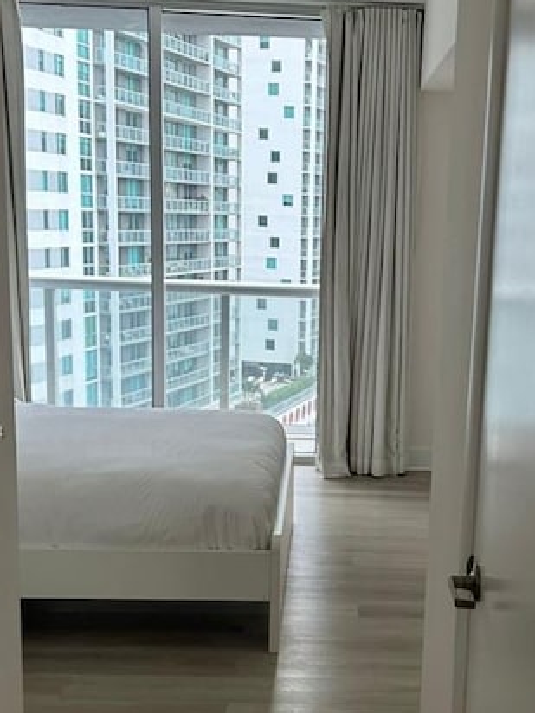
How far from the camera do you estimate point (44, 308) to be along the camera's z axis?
20.2 ft

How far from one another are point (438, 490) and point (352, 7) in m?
4.08

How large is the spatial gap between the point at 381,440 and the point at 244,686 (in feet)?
9.42

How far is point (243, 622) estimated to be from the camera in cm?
386

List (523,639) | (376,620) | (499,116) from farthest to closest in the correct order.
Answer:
(376,620) > (499,116) > (523,639)

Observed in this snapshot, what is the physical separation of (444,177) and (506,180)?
435 cm

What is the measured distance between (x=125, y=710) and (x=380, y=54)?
403cm

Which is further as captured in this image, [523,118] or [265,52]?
[265,52]

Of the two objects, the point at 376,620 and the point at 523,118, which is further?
the point at 376,620

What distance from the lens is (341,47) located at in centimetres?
573

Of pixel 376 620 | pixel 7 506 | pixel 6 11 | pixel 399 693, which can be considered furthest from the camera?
pixel 6 11

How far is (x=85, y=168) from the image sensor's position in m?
5.99

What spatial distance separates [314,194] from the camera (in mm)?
6096

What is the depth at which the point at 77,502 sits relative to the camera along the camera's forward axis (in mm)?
3609

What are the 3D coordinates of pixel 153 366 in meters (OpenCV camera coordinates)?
(-0.71, 0.07, 6.16)

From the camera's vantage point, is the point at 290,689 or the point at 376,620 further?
the point at 376,620

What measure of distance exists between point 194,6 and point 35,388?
97.2 inches

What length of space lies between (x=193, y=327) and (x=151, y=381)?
0.43 metres

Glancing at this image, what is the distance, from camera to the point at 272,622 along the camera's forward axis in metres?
3.53

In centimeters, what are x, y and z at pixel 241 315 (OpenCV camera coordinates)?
(-16, -25, 624)

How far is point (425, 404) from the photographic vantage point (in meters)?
6.14

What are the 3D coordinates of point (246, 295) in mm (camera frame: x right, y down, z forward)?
(-125, -378, 6197)

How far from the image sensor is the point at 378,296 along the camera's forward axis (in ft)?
19.3
